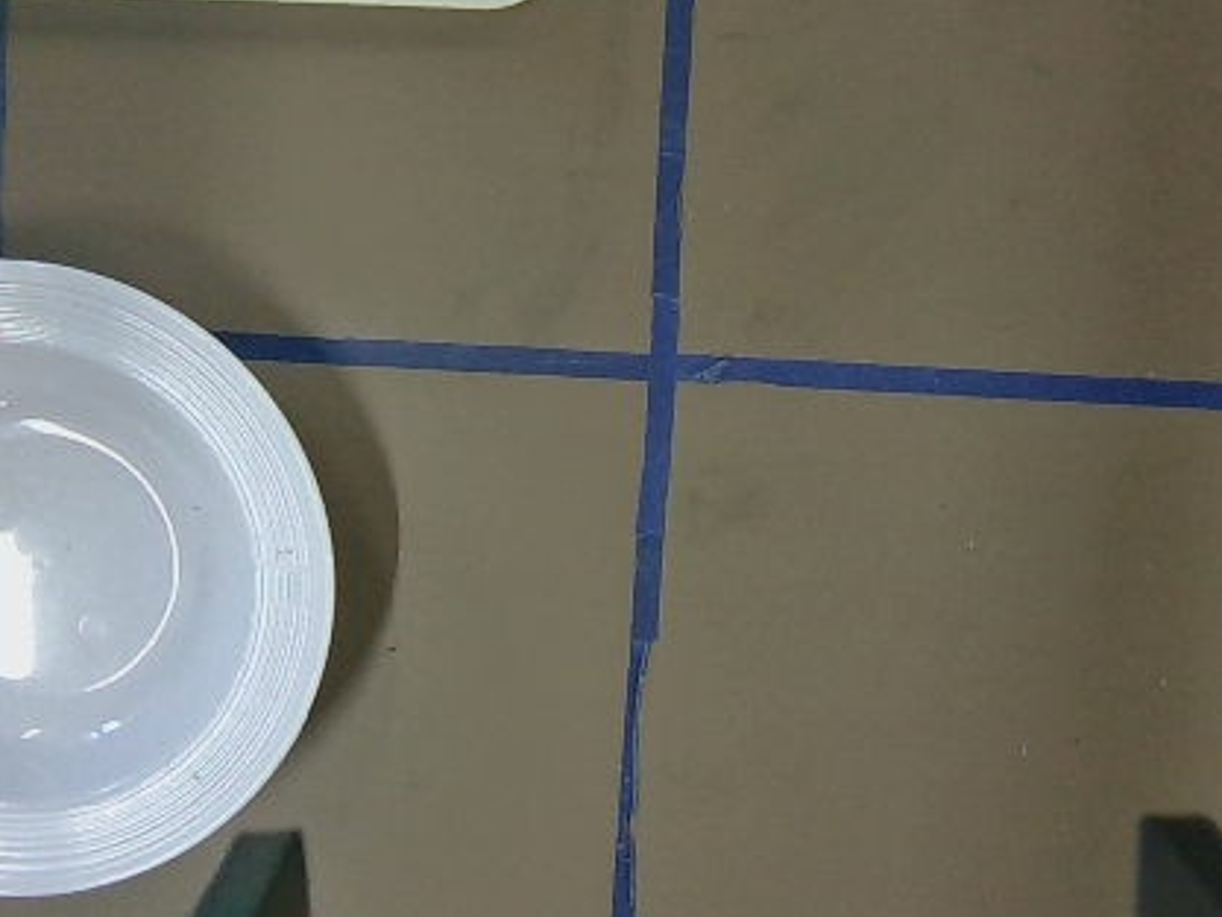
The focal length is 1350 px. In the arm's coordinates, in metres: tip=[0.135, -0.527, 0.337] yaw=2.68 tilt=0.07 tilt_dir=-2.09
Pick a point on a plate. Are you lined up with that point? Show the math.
Plate: pixel (7, 578)
Where the gripper would land: (646, 502)
Gap right in the picture ≈ -0.234 m
Gap up in the picture ≈ -0.025 m
Picture right, in the arm's axes = (cos(yaw), sin(yaw)) = (cos(2.68), sin(2.68)) = (-0.895, 0.445)
Picture up, in the arm's axes = (-sin(yaw), cos(yaw)) = (-0.445, -0.895)
Move = gap right × picture right + gap up × picture up = -0.234 × (-0.895, 0.445) + (-0.025) × (-0.445, -0.895) = (0.221, -0.082) m
Goal = tip + move = (0.135, -0.527) + (0.221, -0.082) = (0.356, -0.609) m
Length of the move = √(0.221² + (-0.082)²) = 0.236 m
Lined up (within 0.02 m)? 0.236 ≥ 0.02, so no
